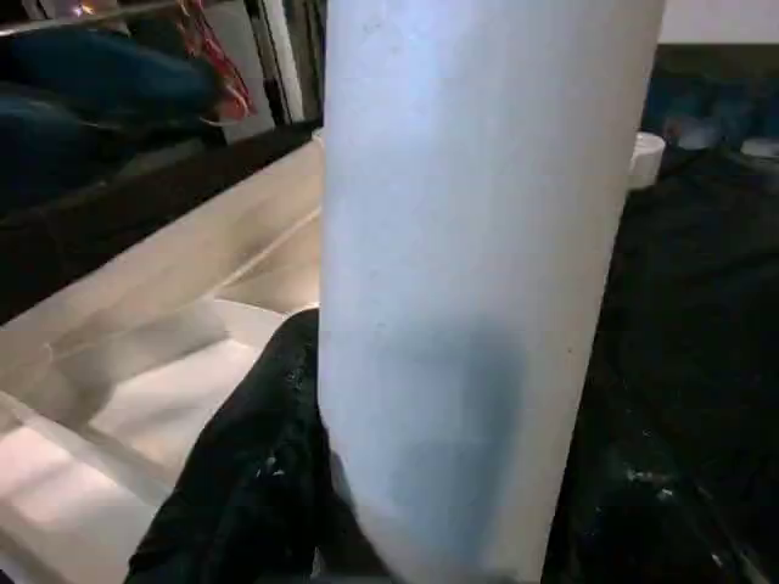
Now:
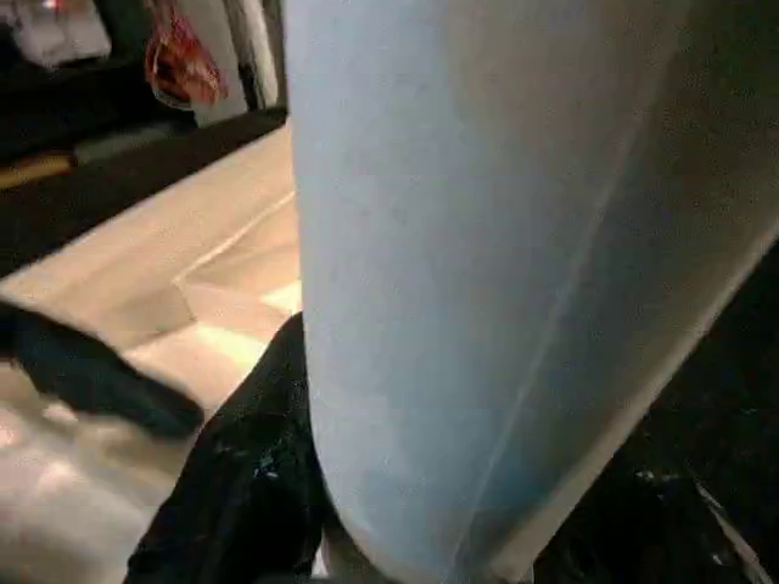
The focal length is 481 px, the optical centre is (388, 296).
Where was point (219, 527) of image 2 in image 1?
on the gripper
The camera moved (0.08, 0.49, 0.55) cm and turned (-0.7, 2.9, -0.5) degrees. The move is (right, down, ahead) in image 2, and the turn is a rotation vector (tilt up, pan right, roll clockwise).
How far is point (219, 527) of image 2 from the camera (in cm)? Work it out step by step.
In image 1: it moves with the camera, so can't triangulate
Depth ≈ 6.1 cm
